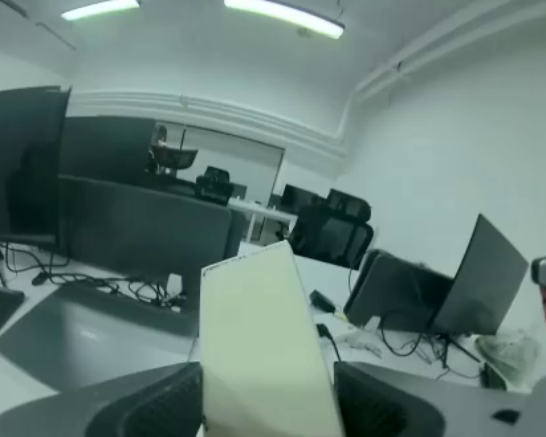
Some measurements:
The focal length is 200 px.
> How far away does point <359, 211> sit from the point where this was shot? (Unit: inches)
54 in.
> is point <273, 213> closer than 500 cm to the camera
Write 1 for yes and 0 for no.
1
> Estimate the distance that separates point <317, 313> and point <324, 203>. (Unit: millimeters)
849 mm.
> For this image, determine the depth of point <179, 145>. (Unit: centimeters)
339 cm.
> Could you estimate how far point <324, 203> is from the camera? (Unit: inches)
52 in.
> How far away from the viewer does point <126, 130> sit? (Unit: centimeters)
59 cm.
